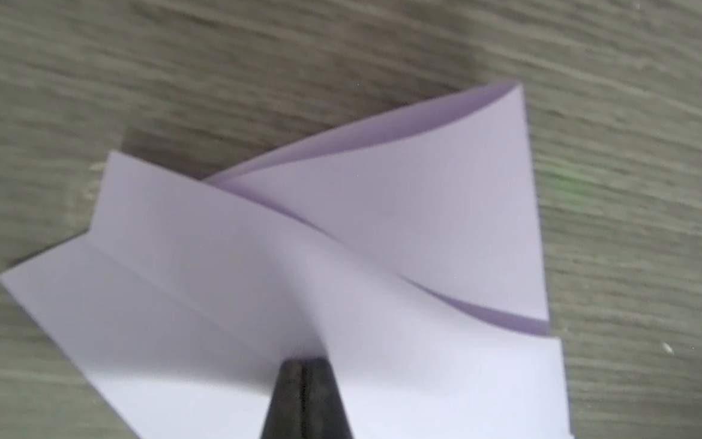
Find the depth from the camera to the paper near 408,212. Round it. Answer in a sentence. The paper near 408,212 has a depth from the camera of 8 cm.
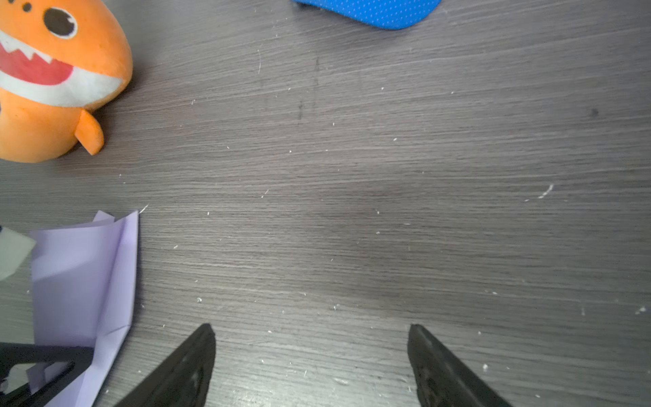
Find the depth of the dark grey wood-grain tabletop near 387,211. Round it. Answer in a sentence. The dark grey wood-grain tabletop near 387,211 has a depth from the camera of 17 cm.
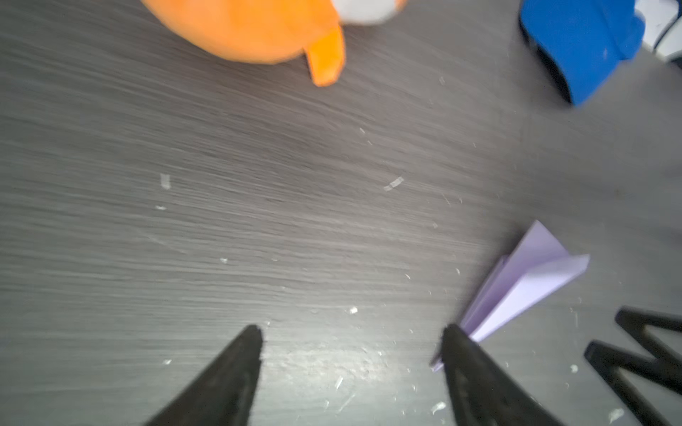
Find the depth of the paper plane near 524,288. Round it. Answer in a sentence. The paper plane near 524,288 has a depth from the camera of 25 cm.
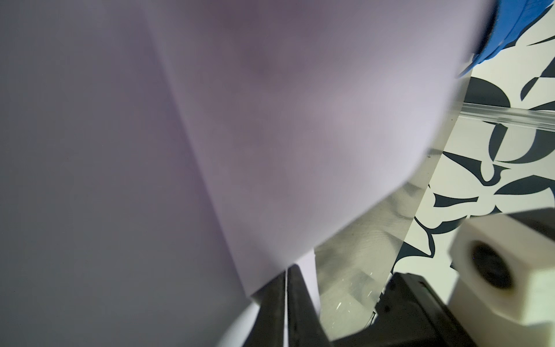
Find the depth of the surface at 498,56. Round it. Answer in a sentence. The surface at 498,56 has a depth from the camera of 46 cm.
